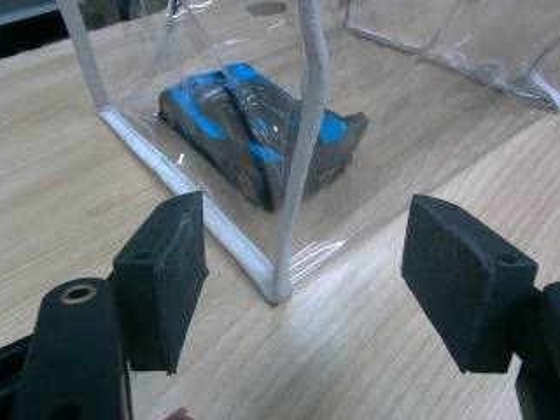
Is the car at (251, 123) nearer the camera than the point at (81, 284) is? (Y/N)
N
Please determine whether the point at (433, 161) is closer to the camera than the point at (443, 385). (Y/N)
N
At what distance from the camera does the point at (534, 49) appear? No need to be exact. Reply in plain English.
The depth is 0.33 metres.
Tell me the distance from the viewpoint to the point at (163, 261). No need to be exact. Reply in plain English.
0.07 metres.
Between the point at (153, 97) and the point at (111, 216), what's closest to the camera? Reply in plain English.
It's the point at (111, 216).
